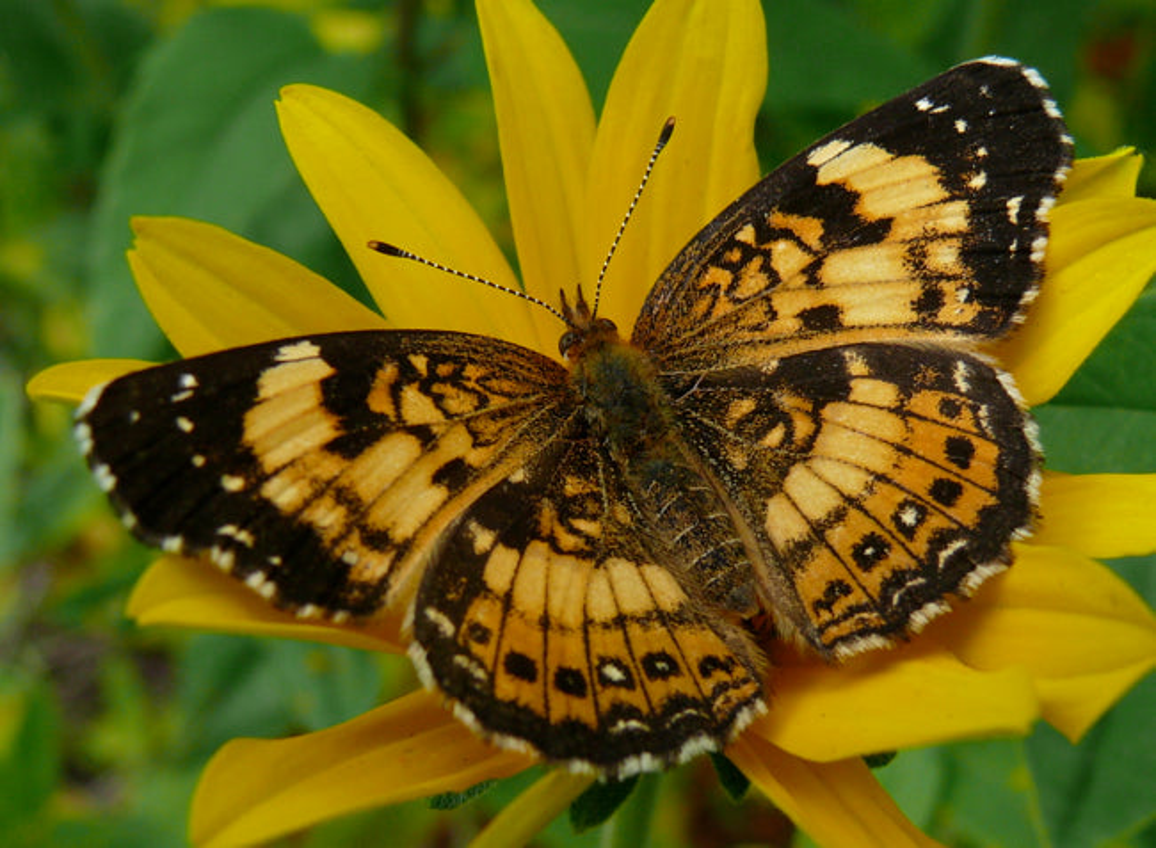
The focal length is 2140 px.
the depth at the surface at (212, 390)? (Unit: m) 0.09 meters
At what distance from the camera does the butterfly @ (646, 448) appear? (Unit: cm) 10 centimeters
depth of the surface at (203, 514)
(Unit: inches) 3 inches
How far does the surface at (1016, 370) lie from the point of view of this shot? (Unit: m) 0.10 meters
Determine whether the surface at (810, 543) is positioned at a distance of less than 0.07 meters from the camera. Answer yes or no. no
